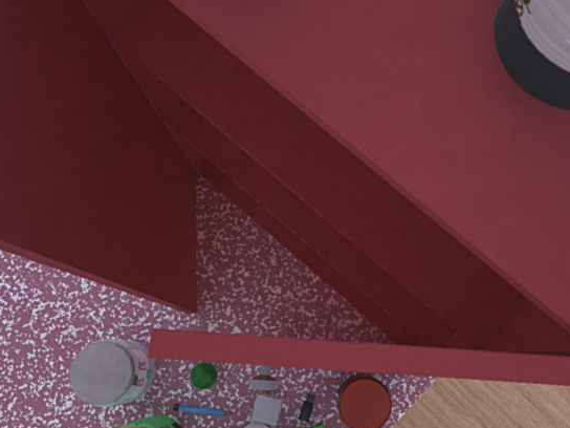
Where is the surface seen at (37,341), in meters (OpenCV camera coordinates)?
(-0.367, 0.189, 1.058)

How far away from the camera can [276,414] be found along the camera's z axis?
98.1 cm

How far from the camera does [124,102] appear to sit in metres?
0.693

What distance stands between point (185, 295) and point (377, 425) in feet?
1.044

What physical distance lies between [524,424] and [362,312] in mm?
806

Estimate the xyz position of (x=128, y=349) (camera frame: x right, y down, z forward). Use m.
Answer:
(-0.209, 0.182, 0.942)

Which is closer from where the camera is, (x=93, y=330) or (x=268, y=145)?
(x=268, y=145)

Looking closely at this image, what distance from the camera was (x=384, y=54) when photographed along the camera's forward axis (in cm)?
35.9

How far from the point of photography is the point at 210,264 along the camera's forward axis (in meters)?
1.069

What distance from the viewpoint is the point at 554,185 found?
0.339 m

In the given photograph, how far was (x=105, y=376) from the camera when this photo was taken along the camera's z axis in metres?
0.919

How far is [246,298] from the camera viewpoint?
1.055 metres

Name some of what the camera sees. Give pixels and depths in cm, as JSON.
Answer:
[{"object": "pen", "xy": [200, 409], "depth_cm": 101.5}]

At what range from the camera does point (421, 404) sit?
1611 millimetres

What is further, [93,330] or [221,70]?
[93,330]

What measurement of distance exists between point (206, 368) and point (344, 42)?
0.727m

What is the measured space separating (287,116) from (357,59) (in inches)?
9.70
